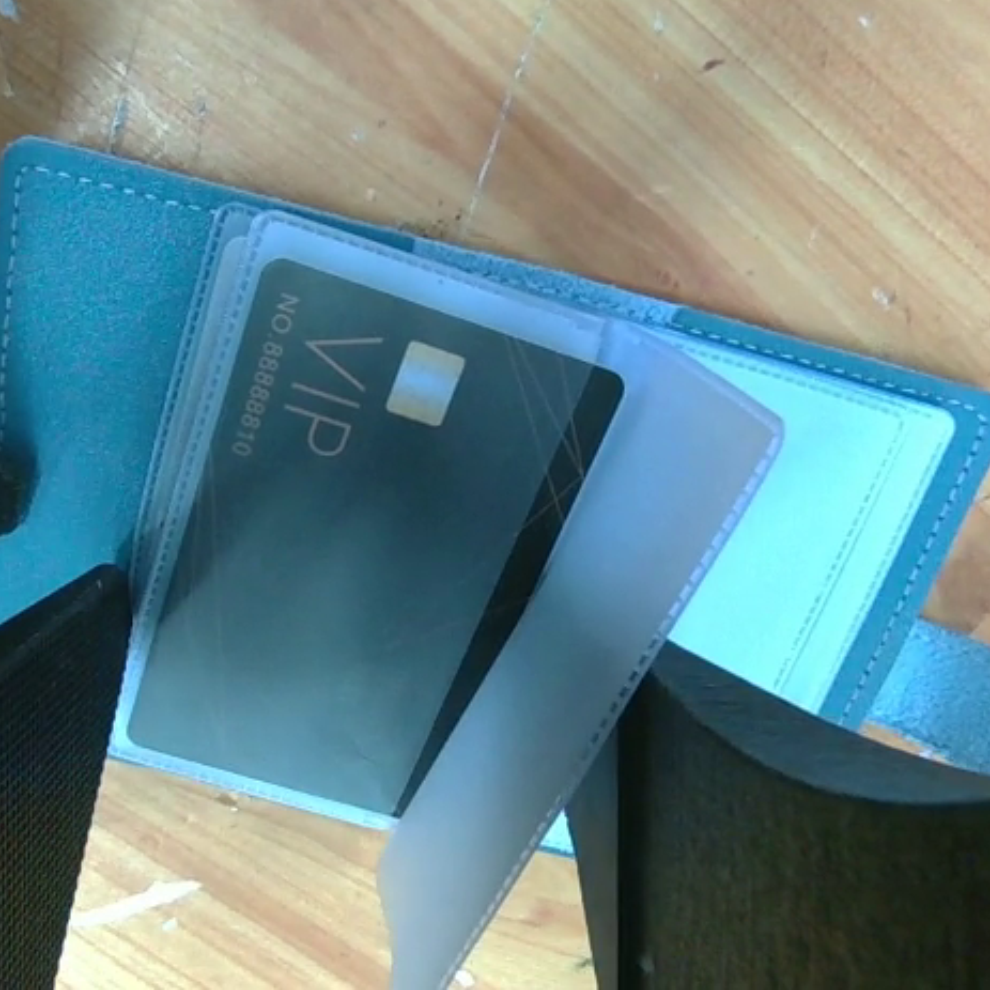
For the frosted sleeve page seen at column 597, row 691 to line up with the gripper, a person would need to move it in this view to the left.
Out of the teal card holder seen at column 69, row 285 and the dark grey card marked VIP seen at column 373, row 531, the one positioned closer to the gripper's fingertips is the dark grey card marked VIP.
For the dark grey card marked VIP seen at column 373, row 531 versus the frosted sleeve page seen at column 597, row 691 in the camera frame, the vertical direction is up.
